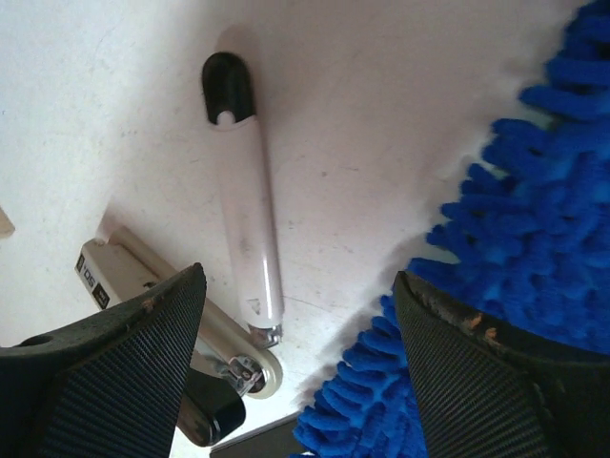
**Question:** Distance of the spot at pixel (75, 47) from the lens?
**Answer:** About 23.7 centimeters from the camera.

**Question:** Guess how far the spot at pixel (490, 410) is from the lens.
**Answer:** Roughly 7.5 centimeters.

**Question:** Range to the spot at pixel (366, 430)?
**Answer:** Approximately 19.2 centimeters.

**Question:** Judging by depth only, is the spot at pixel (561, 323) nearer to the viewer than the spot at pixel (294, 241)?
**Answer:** Yes.

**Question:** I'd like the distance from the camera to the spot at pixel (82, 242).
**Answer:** 28.5 centimeters from the camera.

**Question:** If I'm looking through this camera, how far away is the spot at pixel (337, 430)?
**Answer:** About 20.7 centimeters from the camera.

